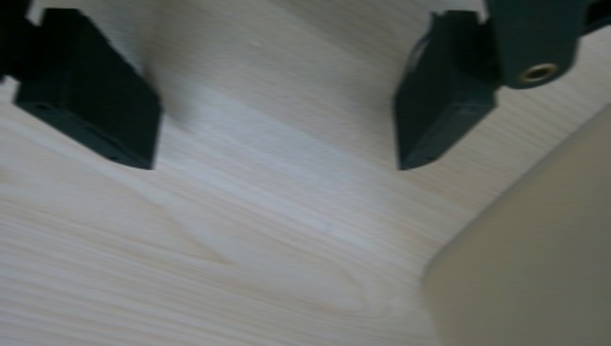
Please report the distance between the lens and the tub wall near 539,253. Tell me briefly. The tub wall near 539,253 lies at roughly 13.8 centimetres from the camera.
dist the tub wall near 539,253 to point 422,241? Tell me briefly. Measured point to point, the tub wall near 539,253 and point 422,241 are 5.9 centimetres apart.
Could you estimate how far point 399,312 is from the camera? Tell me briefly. Measured from the camera, point 399,312 is 21.8 centimetres away.
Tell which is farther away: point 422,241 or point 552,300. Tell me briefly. For point 422,241 versus point 552,300, the deeper object is point 422,241.
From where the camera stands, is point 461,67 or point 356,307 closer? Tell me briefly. Of point 461,67 and point 356,307, nearest the camera position is point 461,67.
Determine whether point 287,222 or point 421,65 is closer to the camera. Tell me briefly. Of point 421,65 and point 287,222, the one nearer the lens is point 421,65.
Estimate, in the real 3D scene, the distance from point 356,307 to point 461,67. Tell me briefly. As the crow flies, point 356,307 to point 461,67 is 18.7 centimetres.
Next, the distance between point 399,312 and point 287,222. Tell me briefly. Taking depth into account, point 399,312 and point 287,222 are 11.2 centimetres apart.
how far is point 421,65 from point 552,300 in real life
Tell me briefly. Point 552,300 and point 421,65 sit about 11.4 centimetres from each other.
